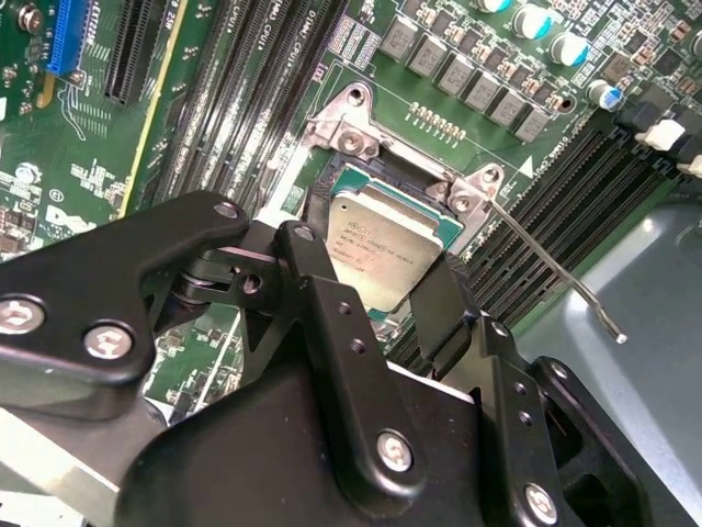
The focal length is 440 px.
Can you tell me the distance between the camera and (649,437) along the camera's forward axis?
135mm

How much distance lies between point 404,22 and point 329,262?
7.4 centimetres

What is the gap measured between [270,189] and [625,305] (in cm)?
14.2

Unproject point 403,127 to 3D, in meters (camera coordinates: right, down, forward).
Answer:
(0.018, -0.045, 0.148)

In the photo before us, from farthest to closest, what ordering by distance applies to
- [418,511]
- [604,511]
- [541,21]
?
[541,21]
[604,511]
[418,511]

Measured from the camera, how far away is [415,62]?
5.12 inches

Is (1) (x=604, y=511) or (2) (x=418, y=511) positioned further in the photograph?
(1) (x=604, y=511)

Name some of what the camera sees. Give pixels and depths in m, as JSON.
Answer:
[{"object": "cpu", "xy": [385, 233], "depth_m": 0.146}]

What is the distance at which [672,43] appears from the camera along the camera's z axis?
0.132 m

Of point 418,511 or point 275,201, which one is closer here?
point 418,511

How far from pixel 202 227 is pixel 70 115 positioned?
0.295 ft

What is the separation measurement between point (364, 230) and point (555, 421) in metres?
0.078

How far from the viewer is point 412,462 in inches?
2.49

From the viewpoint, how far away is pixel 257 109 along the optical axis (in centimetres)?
14.4

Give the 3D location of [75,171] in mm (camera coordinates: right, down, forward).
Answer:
(-101, -33, 159)

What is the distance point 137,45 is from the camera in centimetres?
12.6

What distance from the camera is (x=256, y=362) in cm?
10.4

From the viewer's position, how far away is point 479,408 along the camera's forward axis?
93 mm
